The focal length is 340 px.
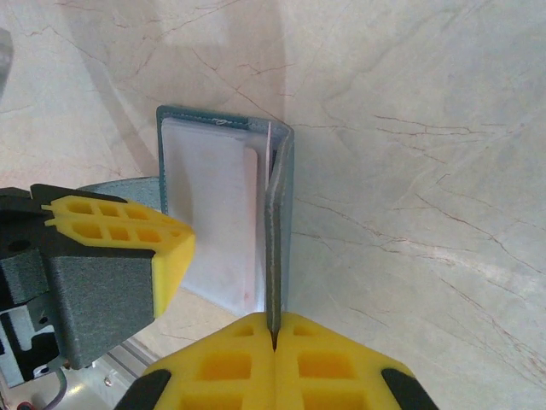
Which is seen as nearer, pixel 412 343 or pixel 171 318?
pixel 412 343

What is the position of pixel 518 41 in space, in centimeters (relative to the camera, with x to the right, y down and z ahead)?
(7.0, -4.6, 9.3)

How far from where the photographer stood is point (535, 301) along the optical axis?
11.0 cm

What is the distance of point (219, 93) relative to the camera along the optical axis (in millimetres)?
155

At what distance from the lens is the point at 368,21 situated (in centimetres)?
11.2

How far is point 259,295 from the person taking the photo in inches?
6.65

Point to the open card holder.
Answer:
(279, 222)

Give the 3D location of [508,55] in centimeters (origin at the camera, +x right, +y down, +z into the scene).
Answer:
(6.8, -4.3, 9.5)

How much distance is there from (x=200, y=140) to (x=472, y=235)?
12.0 centimetres

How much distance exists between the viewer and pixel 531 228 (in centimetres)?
10.4

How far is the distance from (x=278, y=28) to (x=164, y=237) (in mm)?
98

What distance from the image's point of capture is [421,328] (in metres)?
0.14

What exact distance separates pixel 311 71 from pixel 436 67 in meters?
0.04

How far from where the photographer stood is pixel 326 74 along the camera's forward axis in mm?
125

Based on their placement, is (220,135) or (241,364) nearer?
(241,364)

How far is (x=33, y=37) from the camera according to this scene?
22.7 centimetres

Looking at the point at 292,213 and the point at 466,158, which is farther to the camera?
the point at 292,213

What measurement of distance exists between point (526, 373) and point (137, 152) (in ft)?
0.70
